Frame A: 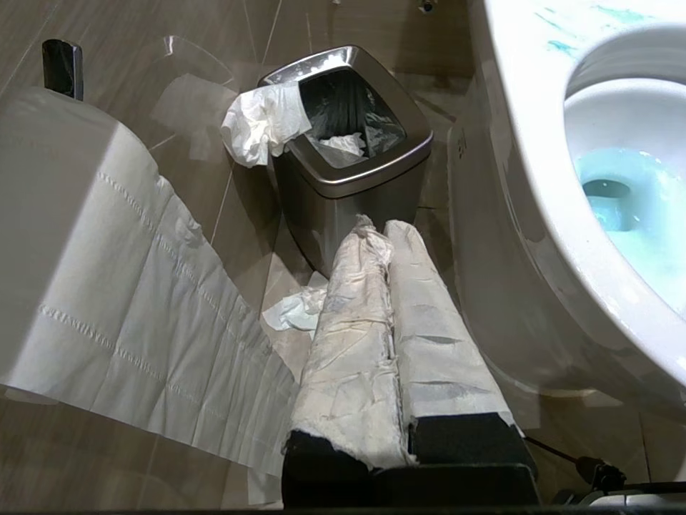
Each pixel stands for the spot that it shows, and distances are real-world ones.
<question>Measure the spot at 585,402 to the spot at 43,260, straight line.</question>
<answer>77.0 cm</answer>
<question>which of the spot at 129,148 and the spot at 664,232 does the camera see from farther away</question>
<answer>the spot at 664,232</answer>
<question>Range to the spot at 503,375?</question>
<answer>71.9 cm</answer>
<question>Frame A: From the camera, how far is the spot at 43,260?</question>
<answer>14.7 cm</answer>
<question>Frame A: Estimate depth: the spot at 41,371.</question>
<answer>14.1 cm</answer>
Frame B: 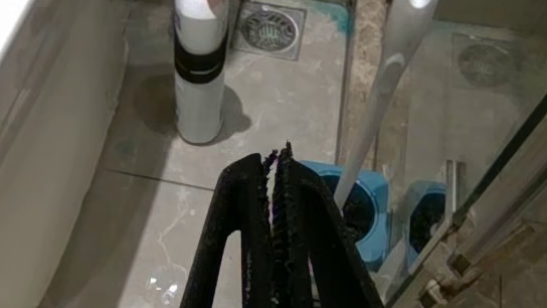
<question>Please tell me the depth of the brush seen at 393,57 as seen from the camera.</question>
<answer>45.2 cm</answer>
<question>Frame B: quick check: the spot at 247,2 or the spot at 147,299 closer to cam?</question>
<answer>the spot at 147,299</answer>
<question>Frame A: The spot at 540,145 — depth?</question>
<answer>42.3 cm</answer>
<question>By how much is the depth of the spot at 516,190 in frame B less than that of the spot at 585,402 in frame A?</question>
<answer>34.3 cm</answer>
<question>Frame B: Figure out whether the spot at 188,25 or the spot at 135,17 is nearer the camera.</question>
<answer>the spot at 188,25</answer>
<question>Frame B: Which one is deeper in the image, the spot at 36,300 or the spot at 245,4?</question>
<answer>the spot at 245,4</answer>
